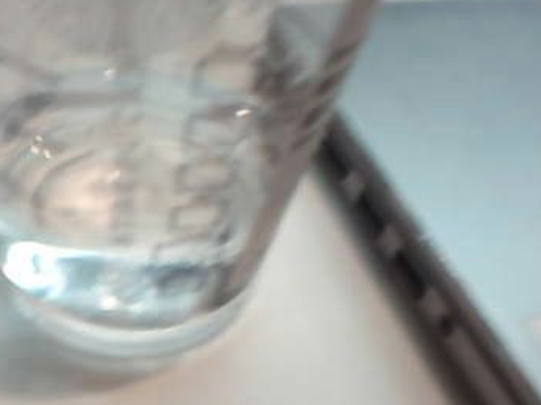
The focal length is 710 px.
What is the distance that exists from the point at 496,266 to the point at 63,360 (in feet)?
0.319

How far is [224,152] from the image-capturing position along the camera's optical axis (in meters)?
0.105

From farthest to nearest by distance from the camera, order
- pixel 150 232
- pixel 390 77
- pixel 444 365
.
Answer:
1. pixel 390 77
2. pixel 444 365
3. pixel 150 232

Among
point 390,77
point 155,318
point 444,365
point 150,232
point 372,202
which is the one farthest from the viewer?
point 390,77

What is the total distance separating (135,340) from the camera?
14.3 centimetres

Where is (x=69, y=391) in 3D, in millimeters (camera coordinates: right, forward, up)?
(-40, 136, -37)

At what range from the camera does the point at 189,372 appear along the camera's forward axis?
5.72 inches

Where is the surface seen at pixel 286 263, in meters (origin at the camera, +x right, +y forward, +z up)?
(0.004, 0.177, -0.015)

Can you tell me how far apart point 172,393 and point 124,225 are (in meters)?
0.047

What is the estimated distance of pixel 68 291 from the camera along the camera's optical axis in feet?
0.416

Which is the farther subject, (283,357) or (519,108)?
(519,108)

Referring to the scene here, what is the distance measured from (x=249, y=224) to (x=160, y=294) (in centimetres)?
2.3

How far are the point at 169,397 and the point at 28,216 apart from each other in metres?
0.049

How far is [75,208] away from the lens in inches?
4.29

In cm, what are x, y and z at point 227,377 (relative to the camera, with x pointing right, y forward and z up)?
(-0.9, 14.6, -3.7)

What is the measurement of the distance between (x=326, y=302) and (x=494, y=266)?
3.9 cm

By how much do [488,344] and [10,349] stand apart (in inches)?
3.89

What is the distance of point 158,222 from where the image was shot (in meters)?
0.109

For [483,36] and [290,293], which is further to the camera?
[483,36]

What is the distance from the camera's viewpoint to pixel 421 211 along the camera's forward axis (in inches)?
6.79

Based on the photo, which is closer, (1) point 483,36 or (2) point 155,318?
(2) point 155,318

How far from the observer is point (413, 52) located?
0.230 meters

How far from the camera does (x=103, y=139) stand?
10.2cm
